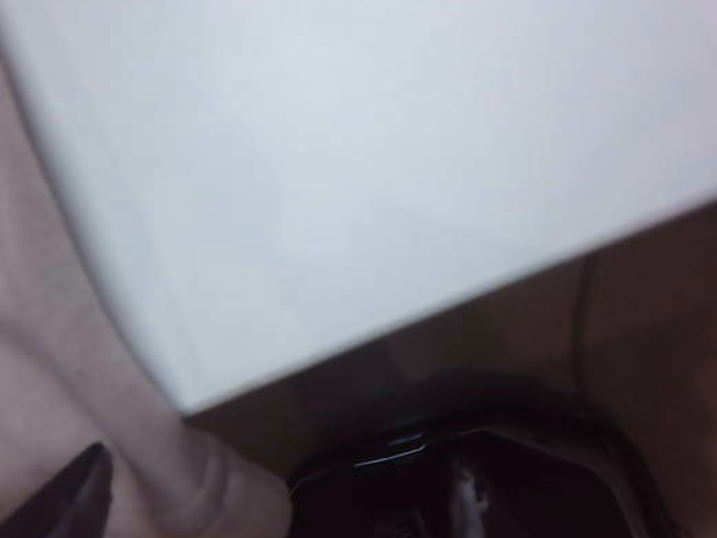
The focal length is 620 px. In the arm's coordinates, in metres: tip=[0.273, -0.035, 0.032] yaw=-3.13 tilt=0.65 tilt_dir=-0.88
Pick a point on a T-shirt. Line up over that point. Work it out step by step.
T-shirt: pixel (213, 498)
Where the gripper would land: (299, 449)
Offset right in the picture ≈ -0.020 m
Offset up in the picture ≈ -0.016 m
Picture right, in the arm's axes = (cos(yaw), sin(yaw)) = (cos(-3.13), sin(-3.13)) = (-1.000, -0.012)
Picture up, in the arm's axes = (-sin(yaw), cos(yaw)) = (0.012, -1.000)
Move = offset right × picture right + offset up × picture up = -0.020 × (-1.000, -0.012) + (-0.016) × (0.012, -1.000) = (0.020, 0.016) m
Goal = tip + move = (0.273, -0.035) + (0.020, 0.016) = (0.293, -0.019) m
Distance to move = √(0.020² + 0.016²) = 0.026 m
Lined up already (within 0.02 m)? 0.026 ≥ 0.02, so no
